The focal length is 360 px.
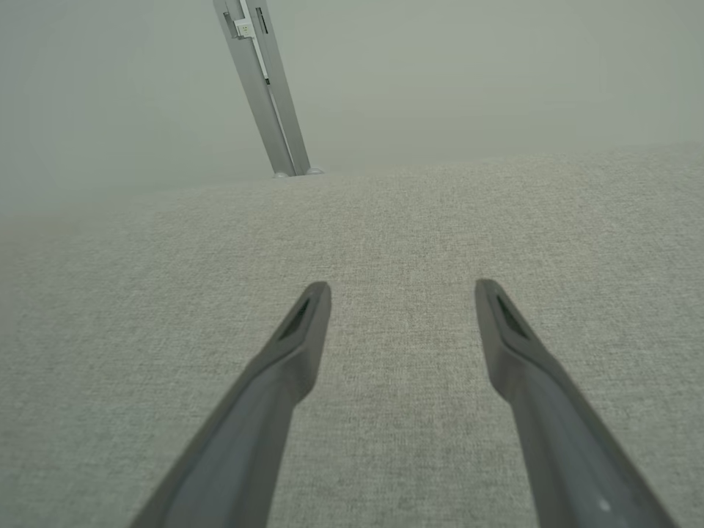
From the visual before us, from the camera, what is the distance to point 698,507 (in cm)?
9.9

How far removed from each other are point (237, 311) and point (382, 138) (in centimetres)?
51.7

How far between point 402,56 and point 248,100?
0.881 feet

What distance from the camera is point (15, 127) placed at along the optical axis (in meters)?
0.706

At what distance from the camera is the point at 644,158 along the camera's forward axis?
0.278 m

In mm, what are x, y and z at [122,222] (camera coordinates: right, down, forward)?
(-200, -36, 334)

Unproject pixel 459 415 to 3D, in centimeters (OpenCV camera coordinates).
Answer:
(4.2, 5.9, 13.8)

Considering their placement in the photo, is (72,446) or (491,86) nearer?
(72,446)

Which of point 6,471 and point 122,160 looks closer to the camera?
point 6,471

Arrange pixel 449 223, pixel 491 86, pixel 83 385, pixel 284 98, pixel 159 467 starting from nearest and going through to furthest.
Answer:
pixel 159 467
pixel 83 385
pixel 449 223
pixel 491 86
pixel 284 98

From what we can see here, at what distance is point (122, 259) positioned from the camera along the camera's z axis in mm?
277

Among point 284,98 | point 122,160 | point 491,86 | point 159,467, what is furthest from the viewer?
point 122,160

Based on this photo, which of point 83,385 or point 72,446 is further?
point 83,385

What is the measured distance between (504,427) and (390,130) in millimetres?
582

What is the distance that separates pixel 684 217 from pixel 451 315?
17.1cm

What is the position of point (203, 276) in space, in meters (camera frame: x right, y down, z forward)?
(-0.093, 0.008, 0.237)

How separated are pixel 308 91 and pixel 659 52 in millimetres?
563

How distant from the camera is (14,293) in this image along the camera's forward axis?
26.9 centimetres

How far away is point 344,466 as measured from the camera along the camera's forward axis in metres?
0.134

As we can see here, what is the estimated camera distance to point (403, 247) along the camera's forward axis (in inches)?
8.93

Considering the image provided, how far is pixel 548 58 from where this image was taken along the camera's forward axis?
0.529m

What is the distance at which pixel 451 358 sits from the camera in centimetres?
15.8

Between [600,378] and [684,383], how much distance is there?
0.104 ft
